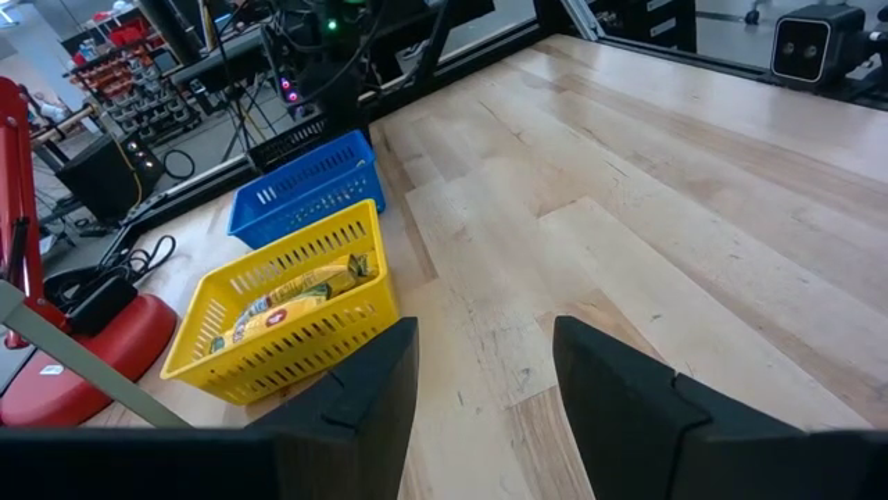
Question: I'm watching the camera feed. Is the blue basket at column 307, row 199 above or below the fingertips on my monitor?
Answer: In the picture, the blue basket at column 307, row 199 is above the fingertips.

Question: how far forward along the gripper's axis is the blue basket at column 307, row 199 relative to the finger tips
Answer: 0.308 m in the pointing direction.

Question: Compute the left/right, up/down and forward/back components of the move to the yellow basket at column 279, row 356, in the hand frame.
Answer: About 0.119 m to the left, 0.104 m down and 0.150 m forward.

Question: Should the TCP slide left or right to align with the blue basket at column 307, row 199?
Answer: I'm going with left.

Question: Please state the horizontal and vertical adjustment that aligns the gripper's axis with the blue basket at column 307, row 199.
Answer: The in-plane displacement from the gripper axis to the blue basket at column 307, row 199 amounts to 0.141 m to the left and 0.038 m down.

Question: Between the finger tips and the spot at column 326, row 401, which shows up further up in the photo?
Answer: The finger tips are further up in the photo.

